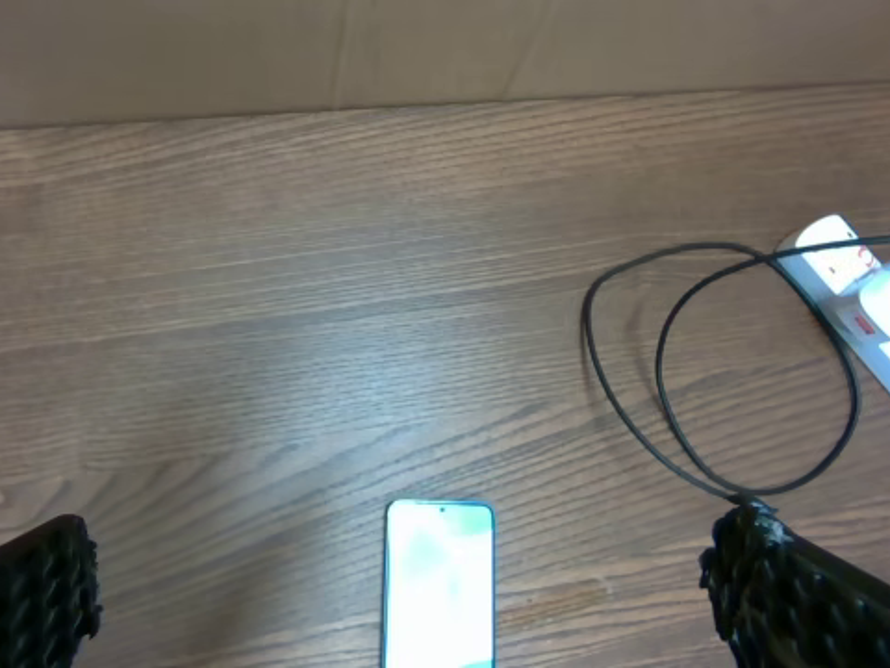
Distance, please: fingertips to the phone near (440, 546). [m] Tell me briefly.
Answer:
Looks like 0.337 m.
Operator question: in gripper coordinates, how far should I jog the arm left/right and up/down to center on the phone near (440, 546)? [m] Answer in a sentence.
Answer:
You'd move 0.038 m right and 0.238 m down.
